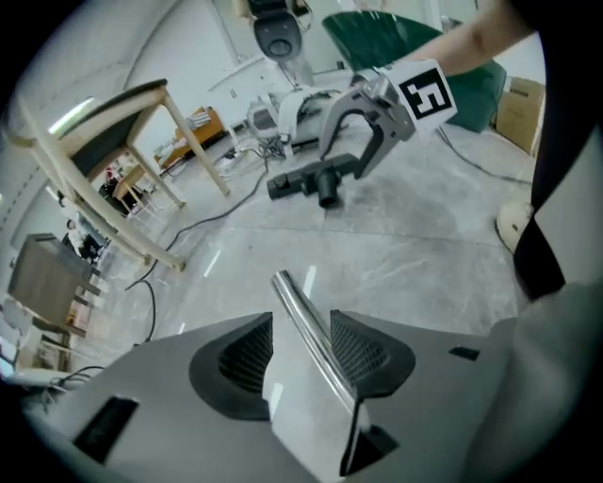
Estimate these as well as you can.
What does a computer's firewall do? A firewall monitors network traffic and blocks connections that its rules don't allow.
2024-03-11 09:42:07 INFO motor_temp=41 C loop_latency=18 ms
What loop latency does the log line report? The log line reports a loop latency of 18 ms.
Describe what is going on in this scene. A gripper in the foreground has a shiny metal tube between its jaws, while a second gripper with a black-and-white marker holds a black fitting. A person's arm reaches in from the upper right. Behind them is a bright room with a glossy tiled floor, wooden furniture, loose cables and some equipment.
In this picture, how far from the camera is the spot at column 229, row 284 (millimetres)? 250mm.
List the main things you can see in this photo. Gripper jaws, a metal tube, another gripper holding a black part, a wooden table, cables, a cardboard box, an arm
At what distance from the camera does the point @ column 306, row 326 appear (millimetres)? 150mm.
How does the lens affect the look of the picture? Wide fisheye distortion with dark, rounded corners
